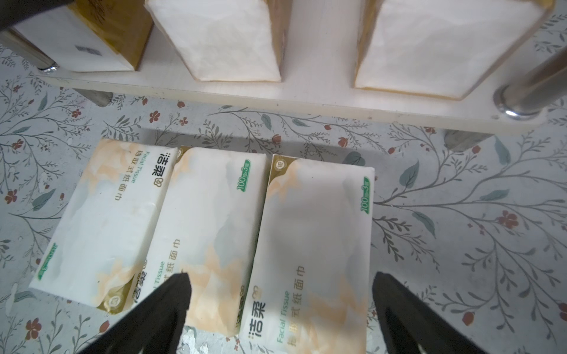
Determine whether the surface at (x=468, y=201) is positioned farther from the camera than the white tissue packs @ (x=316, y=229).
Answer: yes
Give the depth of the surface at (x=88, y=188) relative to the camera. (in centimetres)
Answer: 18.5 cm.
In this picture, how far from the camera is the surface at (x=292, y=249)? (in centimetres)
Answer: Looks like 14.8 cm.
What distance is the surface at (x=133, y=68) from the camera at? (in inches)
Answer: 8.3 in from the camera.
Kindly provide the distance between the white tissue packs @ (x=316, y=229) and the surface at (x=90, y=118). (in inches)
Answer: About 13.9 in apart.
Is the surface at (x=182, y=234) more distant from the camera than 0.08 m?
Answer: yes
